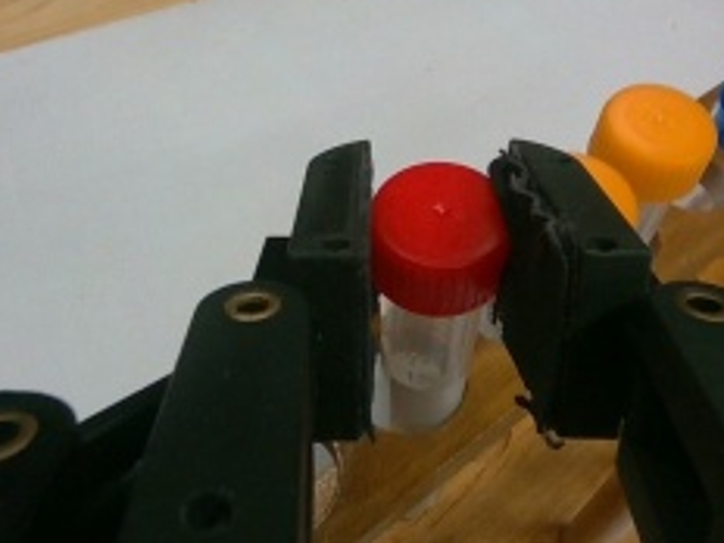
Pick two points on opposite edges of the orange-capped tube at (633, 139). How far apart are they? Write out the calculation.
Real span ≈ 2.1 cm
Opposite edges: (600, 112), (692, 187)
Span in the image = sqrt((692 - 600)^2 + (187 - 112)^2) = 119 px
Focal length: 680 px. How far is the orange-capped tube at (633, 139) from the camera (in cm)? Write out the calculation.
Depth = focal length * real span / span in the image = 680 * 2.1 / 119 = 12.0 cm
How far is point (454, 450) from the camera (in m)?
0.108
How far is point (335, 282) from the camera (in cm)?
7.4
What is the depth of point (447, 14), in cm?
36.8
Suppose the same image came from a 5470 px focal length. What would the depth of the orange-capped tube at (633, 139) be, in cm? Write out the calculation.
Depth = focal length * real span / span in the image = 5470 * 2.1 / 119 = 96.5 cm
